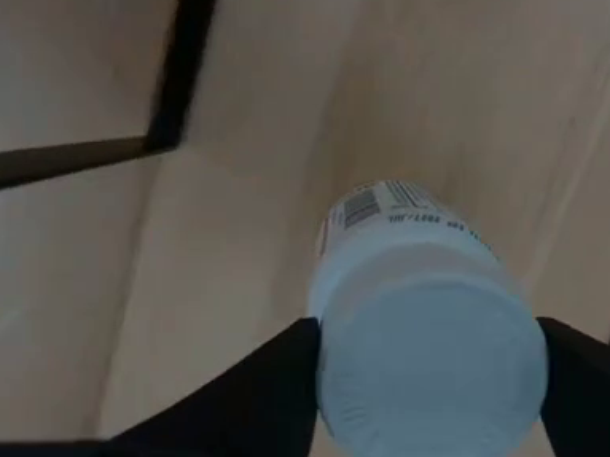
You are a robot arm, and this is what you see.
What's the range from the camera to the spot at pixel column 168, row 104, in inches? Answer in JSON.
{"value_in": 7.0}

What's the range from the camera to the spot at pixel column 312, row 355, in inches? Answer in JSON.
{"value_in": 3.6}

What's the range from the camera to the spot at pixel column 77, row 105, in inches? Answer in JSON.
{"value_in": 7.1}

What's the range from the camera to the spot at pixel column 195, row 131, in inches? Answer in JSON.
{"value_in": 7.0}

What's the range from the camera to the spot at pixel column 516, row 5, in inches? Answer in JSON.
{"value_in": 6.5}

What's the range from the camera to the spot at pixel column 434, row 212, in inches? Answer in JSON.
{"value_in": 4.7}

